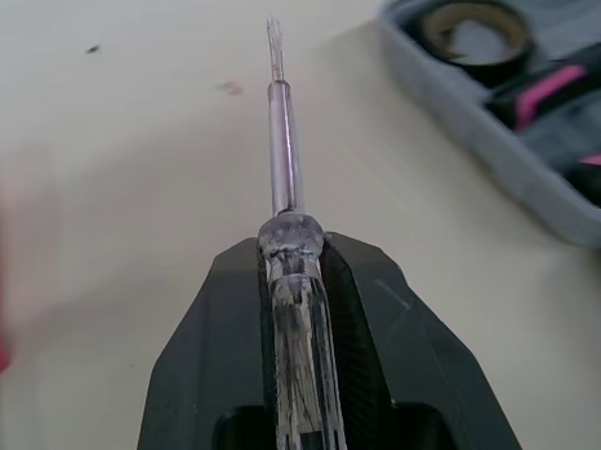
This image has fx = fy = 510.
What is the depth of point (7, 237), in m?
0.175
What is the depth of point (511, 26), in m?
0.180
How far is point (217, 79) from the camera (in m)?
0.202
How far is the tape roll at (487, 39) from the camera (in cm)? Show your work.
Actual size ~ 4.2 cm
Edges: (427, 6), (527, 62)
Size in pixels = sqrt((527 - 427)**2 + (62 - 6)**2) = 115 px
Distance = focal length * actual size / size in pixels = 510 * 4.2 / 115 = 18.6 cm
